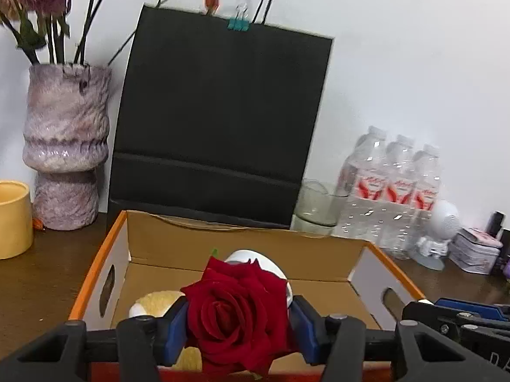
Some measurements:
measured depth of the cardboard box at pixel (148, 253)	396 mm
measured depth of the red rose at pixel (238, 303)	122 mm
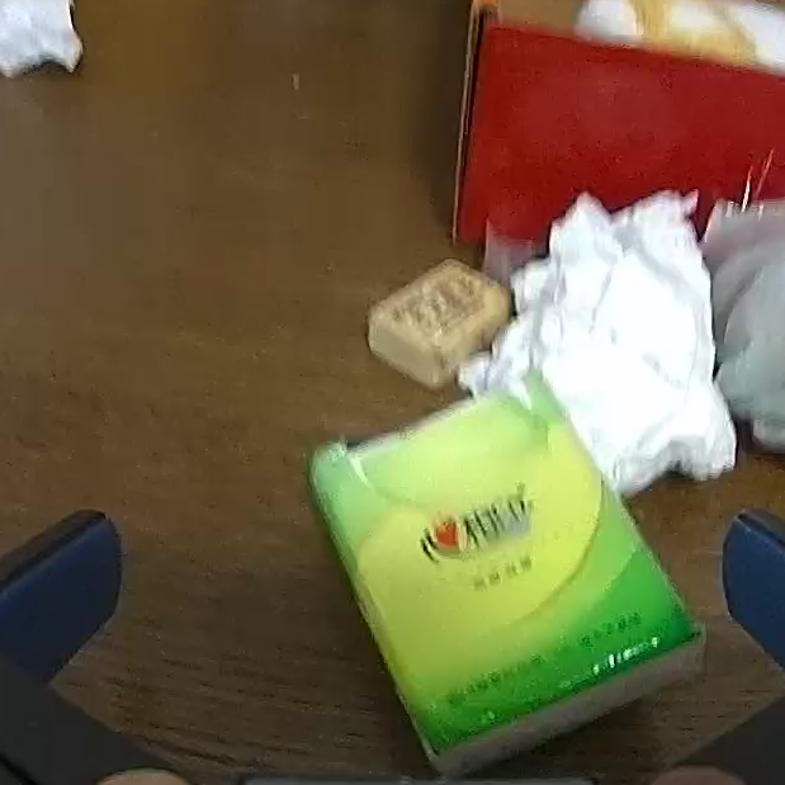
measured depth of the green tissue pack at pixel (516, 600)	154 mm
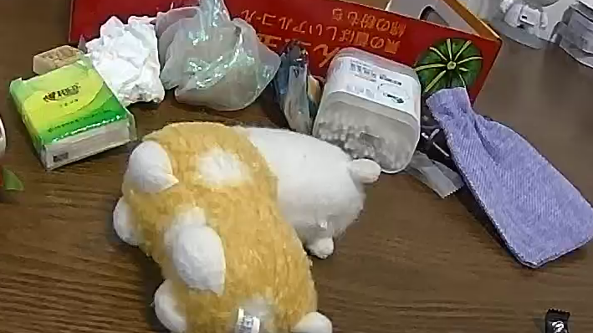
measured depth of the plush toy at pixel (199, 205)	232 mm
